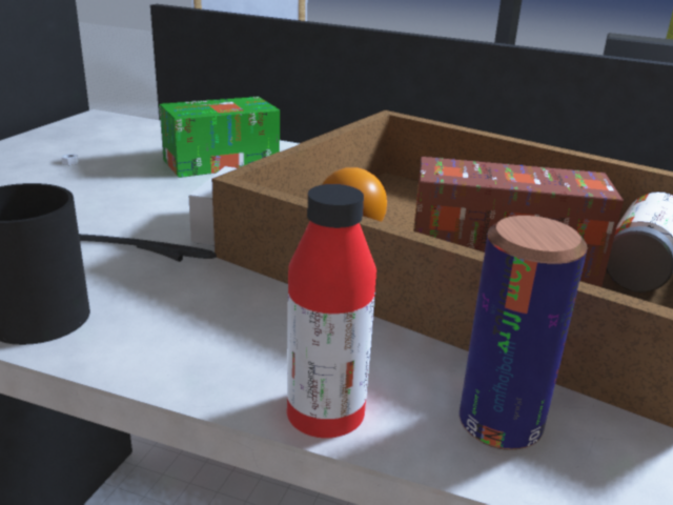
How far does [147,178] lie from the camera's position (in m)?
0.766

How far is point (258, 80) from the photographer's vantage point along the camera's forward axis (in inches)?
42.70

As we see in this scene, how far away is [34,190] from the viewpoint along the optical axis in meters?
0.492

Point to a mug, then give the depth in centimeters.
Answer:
(18, 261), 44.4 centimeters

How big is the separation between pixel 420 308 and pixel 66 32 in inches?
28.43

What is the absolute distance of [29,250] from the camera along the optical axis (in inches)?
17.49

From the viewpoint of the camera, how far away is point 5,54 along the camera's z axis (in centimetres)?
86.0

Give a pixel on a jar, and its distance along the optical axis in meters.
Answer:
[650,242], 0.541 meters

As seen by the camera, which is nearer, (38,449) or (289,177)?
(289,177)

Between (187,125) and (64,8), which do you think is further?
(64,8)

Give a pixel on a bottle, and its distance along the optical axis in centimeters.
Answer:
(330, 316), 36.1 centimeters

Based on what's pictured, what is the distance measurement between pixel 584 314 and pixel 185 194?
457 mm

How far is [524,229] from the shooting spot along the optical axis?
358 mm

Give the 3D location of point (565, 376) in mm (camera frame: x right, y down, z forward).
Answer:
(156, 84, 448)

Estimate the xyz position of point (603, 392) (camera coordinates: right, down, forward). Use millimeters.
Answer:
(178, 94, 437)

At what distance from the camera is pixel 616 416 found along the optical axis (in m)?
0.427

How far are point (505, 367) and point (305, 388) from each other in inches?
4.52

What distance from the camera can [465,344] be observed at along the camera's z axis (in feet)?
1.590

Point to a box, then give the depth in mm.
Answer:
(218,134), 770 mm

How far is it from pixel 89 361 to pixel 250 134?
0.399 m

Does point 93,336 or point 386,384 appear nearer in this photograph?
point 386,384
